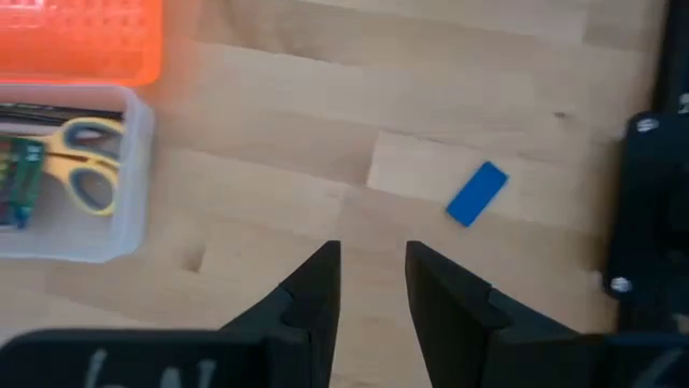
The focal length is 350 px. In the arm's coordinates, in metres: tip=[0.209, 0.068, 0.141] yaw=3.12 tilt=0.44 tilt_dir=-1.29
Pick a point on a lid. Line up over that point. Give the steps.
Lid: at (72, 41)
Spot straight below the gripper: (385, 232)
Error right in the image: about -0.278 m
Error up in the image: about 0.166 m
Image right, in the arm's axes = (cos(yaw), sin(yaw)) = (cos(3.12), sin(3.12)) = (-1.000, 0.022)
Image up, in the arm's axes = (-sin(yaw), cos(yaw)) = (-0.022, -1.000)
Move = error right * image right + error up * image up = -0.278 * (-1.000, 0.022) + 0.166 * (-0.022, -1.000) = (0.274, -0.172) m
Goal = tip + move = (0.209, 0.068) + (0.274, -0.172) = (0.483, -0.104) m
Length of the move = sqrt(0.274^2 + (-0.172)^2) = 0.324 m
Lined up to begin with (within 0.02 m)? 0.324 >= 0.02, so no
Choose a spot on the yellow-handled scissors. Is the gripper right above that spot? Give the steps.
Yellow-handled scissors: at (75, 160)
Spot straight below the gripper: (385, 232)
Error right in the image: about -0.252 m
Error up in the image: about 0.056 m
Image right, in the arm's axes = (cos(yaw), sin(yaw)) = (cos(3.12), sin(3.12)) = (-1.000, 0.022)
Image up, in the arm's axes = (-sin(yaw), cos(yaw)) = (-0.022, -1.000)
Move = error right * image right + error up * image up = -0.252 * (-1.000, 0.022) + 0.056 * (-0.022, -1.000) = (0.251, -0.062) m
Goal = tip + move = (0.209, 0.068) + (0.251, -0.062) = (0.460, 0.006) m
Length of the move = sqrt(0.251^2 + (-0.062)^2) = 0.259 m
Lined up (within 0.02 m)? 0.259 >= 0.02, so no
